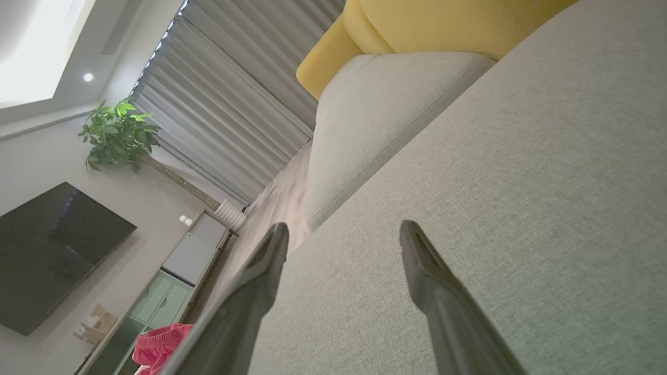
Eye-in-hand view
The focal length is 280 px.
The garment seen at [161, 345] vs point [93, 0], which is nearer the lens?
Pretty sure it's the garment seen at [161, 345].

